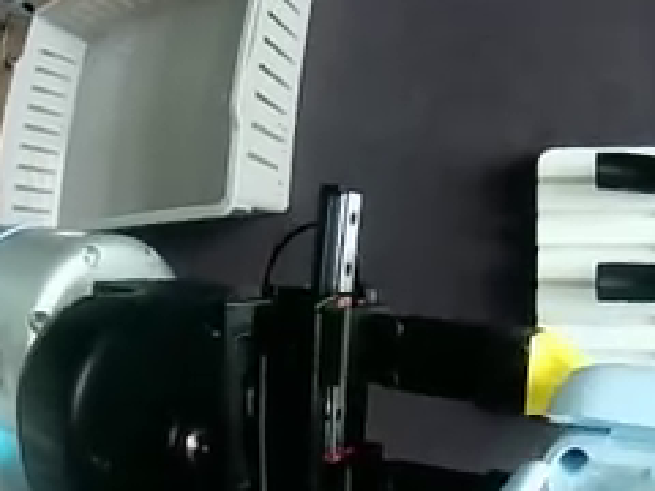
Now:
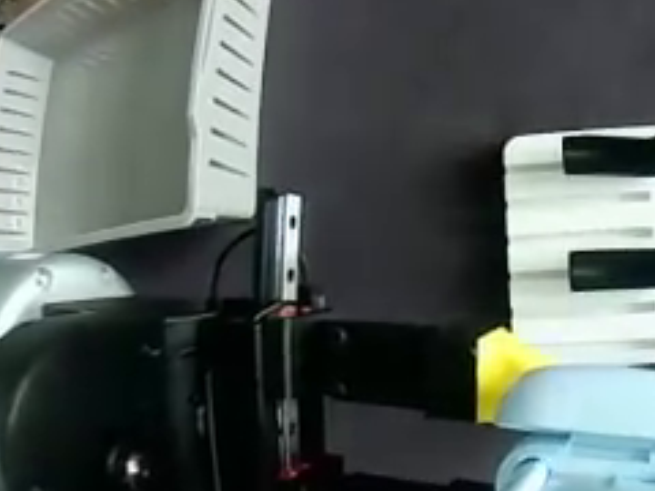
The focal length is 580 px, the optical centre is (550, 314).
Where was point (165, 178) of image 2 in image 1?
[199, 167]
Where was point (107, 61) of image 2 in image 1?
[142, 48]
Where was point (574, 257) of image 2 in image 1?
[601, 268]
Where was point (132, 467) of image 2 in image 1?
[191, 442]
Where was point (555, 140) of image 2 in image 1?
[588, 155]
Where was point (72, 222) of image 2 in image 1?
[99, 204]
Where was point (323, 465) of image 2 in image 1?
[363, 451]
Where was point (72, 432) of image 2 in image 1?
[132, 402]
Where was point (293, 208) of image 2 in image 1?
[354, 205]
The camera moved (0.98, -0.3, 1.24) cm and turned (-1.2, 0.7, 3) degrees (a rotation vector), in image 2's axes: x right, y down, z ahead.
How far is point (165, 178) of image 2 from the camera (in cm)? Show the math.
Same point in image 1: (199, 167)
Lens distortion: too large to triangulate
Depth ≈ 36.2 cm
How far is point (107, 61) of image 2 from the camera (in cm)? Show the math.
Same point in image 1: (142, 48)
Lens distortion: too large to triangulate
Depth ≈ 37.6 cm
